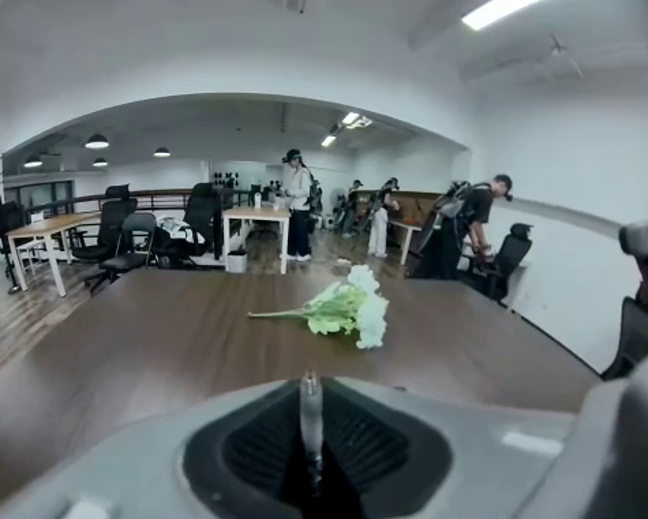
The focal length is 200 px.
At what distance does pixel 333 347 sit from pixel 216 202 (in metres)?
2.283

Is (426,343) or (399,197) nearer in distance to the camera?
(426,343)

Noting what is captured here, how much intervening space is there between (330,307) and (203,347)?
240 mm

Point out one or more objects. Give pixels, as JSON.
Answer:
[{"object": "slim silver pen", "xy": [311, 413]}]

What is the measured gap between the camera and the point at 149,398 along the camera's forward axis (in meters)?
0.172

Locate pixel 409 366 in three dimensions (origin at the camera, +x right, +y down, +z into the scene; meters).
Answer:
(0.152, 0.182, 0.319)

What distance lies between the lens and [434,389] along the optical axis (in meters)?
0.272

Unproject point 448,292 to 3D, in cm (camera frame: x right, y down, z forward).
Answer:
(43.4, 10.9, 66.6)

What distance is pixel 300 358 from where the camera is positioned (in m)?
0.306

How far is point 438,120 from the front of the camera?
2451mm

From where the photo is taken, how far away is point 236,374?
0.821 feet

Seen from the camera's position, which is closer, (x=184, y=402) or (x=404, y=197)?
(x=184, y=402)

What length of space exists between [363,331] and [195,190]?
2.508 metres

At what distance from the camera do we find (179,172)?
13.814ft

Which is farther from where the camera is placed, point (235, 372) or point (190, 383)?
point (235, 372)

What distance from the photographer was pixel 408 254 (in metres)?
4.079

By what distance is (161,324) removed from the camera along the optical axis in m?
0.310

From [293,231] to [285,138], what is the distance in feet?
9.874
